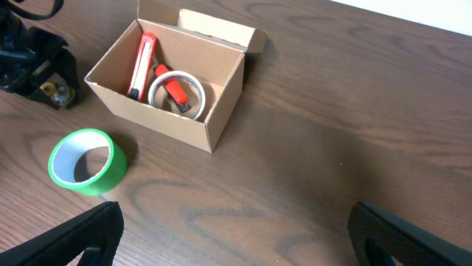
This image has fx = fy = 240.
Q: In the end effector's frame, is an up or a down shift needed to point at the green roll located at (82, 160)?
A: down
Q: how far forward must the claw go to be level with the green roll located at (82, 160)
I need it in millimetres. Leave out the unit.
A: 256
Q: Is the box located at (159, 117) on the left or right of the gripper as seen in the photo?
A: left
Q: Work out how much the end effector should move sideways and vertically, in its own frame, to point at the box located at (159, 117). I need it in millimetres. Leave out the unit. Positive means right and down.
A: (-107, 52)
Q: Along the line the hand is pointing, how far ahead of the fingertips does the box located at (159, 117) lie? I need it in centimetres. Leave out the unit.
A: 24.5
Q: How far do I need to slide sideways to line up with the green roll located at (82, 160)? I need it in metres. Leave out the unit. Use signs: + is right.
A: -0.247
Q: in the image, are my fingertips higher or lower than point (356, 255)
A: higher
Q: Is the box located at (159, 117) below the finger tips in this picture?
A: no
